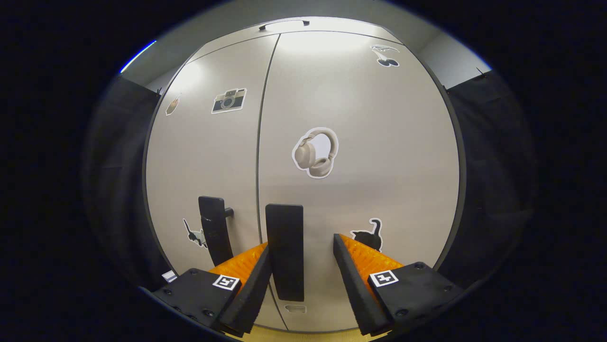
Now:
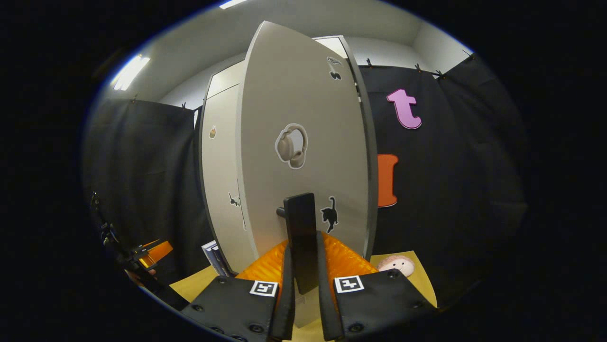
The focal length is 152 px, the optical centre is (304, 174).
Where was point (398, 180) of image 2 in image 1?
hidden
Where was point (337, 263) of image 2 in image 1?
on the gripper
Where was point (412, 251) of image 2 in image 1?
hidden
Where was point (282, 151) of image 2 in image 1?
moved
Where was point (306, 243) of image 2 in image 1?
on the gripper
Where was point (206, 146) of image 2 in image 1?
[159, 127]
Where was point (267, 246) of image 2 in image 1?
moved
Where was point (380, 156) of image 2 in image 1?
hidden
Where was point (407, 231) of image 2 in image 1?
hidden
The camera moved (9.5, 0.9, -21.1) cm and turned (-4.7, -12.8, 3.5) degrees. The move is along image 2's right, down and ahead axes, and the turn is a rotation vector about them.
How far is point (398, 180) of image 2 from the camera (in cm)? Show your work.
Match in image 1: hidden, so can't triangulate
Depth by eye ≈ 68.1 cm
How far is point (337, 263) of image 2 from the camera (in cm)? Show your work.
Match in image 1: it moves with the camera, so can't triangulate
Depth by eye ≈ 8.8 cm
